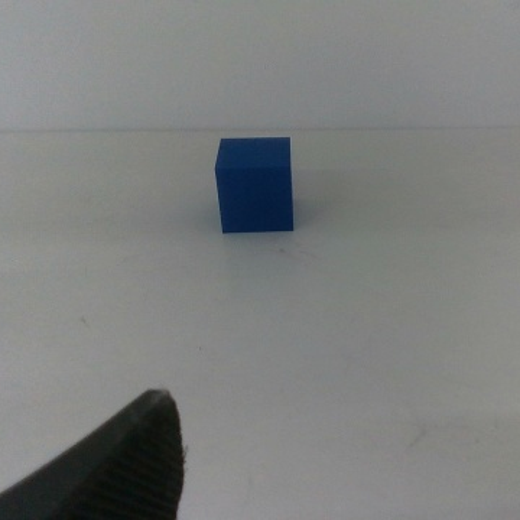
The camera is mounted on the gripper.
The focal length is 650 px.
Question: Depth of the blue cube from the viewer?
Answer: It's roughly 45.2 cm from the lens.

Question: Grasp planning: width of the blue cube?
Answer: Looks like 5.0 cm.

